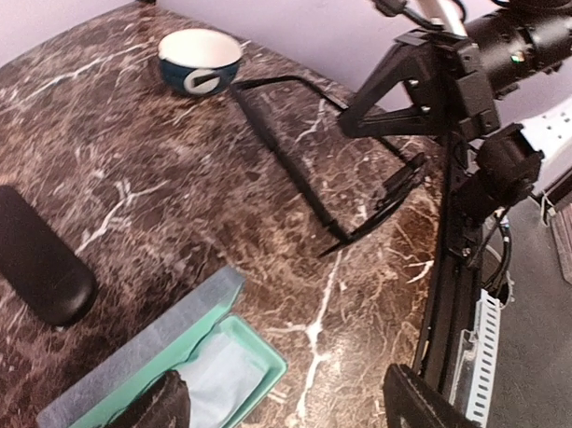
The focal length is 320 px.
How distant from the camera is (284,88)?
18.60 inches

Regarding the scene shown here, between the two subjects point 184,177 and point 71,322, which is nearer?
point 71,322

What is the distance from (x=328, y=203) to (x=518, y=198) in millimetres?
246

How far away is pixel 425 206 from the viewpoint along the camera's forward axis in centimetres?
41.8

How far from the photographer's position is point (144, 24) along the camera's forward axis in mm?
486

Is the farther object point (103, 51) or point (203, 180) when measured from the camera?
point (103, 51)

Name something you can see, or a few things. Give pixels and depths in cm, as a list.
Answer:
- black case (36, 256): 20.0 cm

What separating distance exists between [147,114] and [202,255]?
0.204 meters

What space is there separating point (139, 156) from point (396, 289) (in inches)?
12.43

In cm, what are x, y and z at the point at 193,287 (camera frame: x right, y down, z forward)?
(-8.0, 6.4, 26.6)

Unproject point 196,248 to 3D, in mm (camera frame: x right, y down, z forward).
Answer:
(-82, 32, 287)

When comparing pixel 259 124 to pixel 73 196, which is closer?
pixel 73 196

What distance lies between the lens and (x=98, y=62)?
0.394 m

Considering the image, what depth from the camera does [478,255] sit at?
0.386 metres

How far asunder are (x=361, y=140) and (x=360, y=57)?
0.221 meters

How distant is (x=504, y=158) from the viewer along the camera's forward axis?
1.076 feet

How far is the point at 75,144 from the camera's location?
1.000 ft

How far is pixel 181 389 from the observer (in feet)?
0.263
